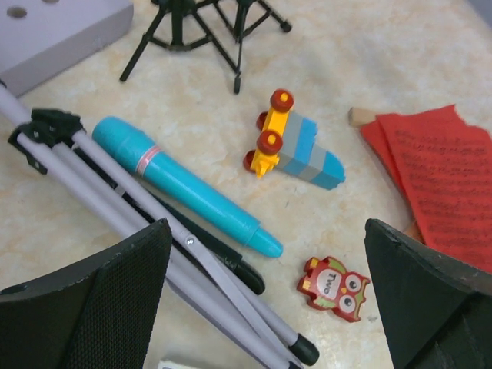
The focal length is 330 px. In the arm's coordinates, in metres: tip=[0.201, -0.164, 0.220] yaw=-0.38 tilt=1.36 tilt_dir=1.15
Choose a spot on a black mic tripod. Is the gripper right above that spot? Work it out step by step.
Black mic tripod: at (175, 45)
Going straight down, the gripper lands at: (228, 291)
Error right in the picture ≈ -0.089 m
Error up in the picture ≈ 0.319 m
Picture right, in the arm's axes = (cos(yaw), sin(yaw)) = (cos(-0.38), sin(-0.38)) = (0.929, -0.371)
Picture up, in the arm's axes = (-sin(yaw), cos(yaw)) = (0.371, 0.929)
Move = error right × picture right + error up × picture up = -0.089 × (0.929, -0.371) + 0.319 × (0.371, 0.929) = (0.036, 0.329) m
Goal = tip + move = (0.201, -0.164) + (0.036, 0.329) = (0.237, 0.165) m
Length of the move = √(0.036² + 0.329²) = 0.331 m
Lined up (within 0.02 m)? 0.331 ≥ 0.02, so no
